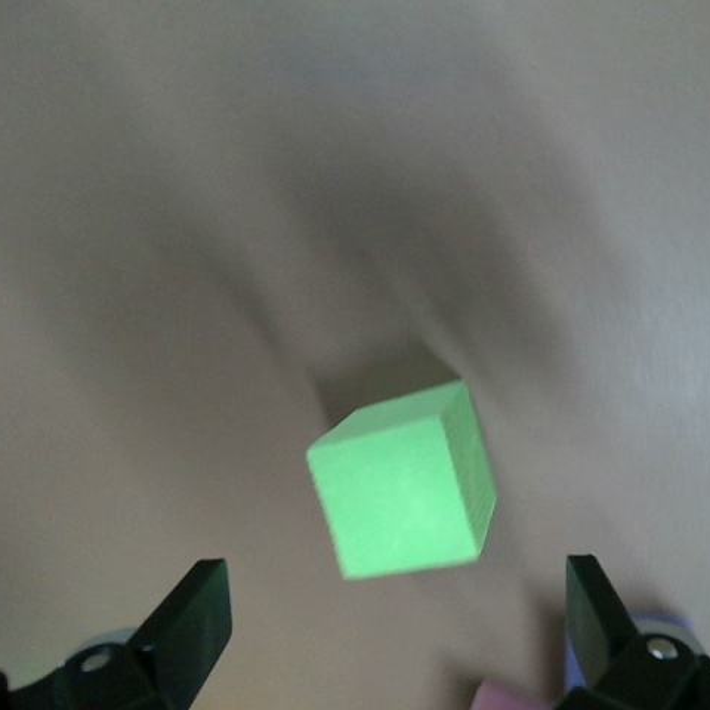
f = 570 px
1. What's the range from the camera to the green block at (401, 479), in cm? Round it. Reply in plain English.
The z-distance from the camera to the green block at (401, 479) is 22 cm.
